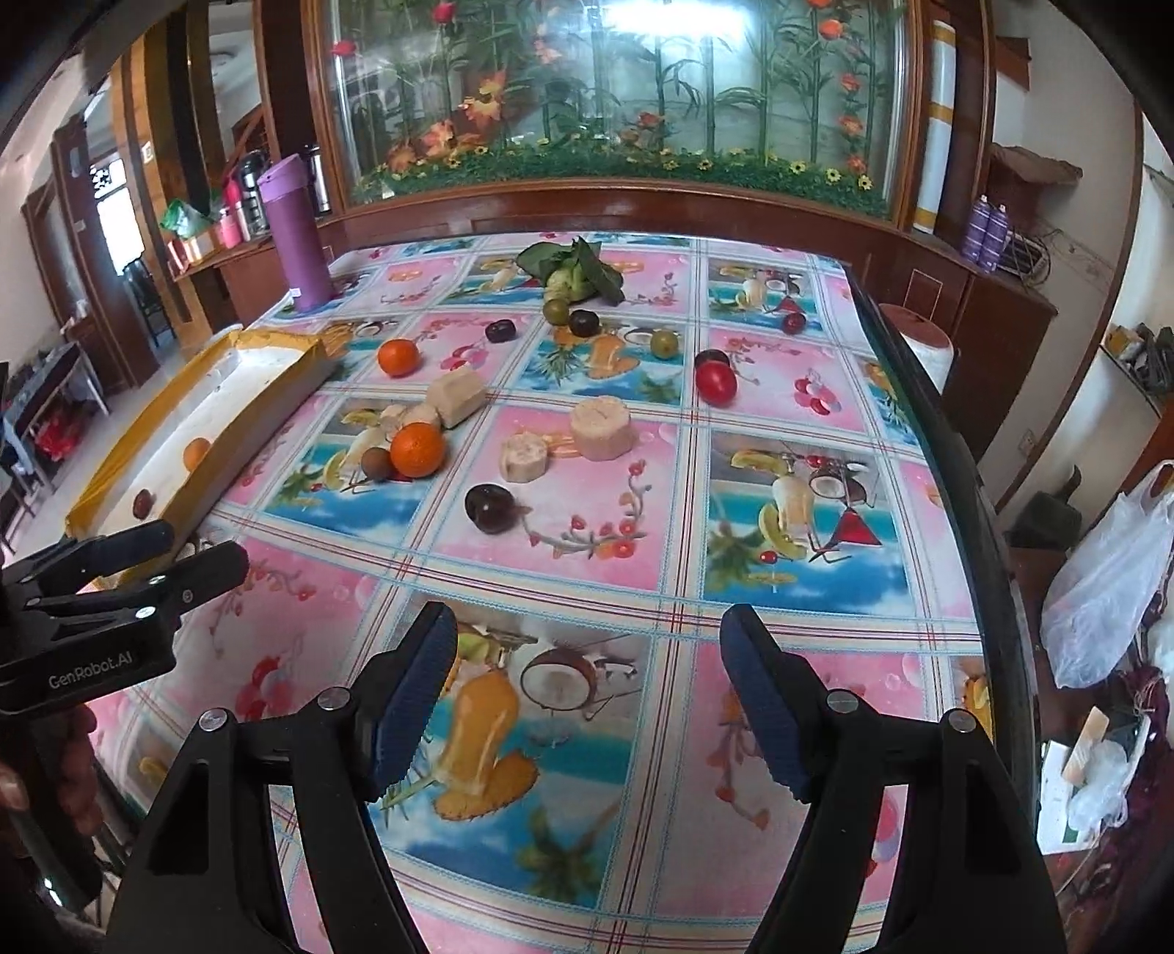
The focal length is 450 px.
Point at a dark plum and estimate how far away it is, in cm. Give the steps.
Pixel: (489, 507)
Edges: (484, 484), (496, 533)
Size in the image = sqrt((496 - 484)^2 + (533 - 484)^2) = 50 px
Physical size ≈ 2.7 cm
Distance from the camera = focal length * physical size / size in the image = 450 * 2.7 / 50 = 24.3 cm
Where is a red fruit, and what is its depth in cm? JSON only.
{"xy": [715, 382], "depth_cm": 29.3}
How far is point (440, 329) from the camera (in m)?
0.405
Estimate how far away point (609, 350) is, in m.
0.363
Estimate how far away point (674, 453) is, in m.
0.277
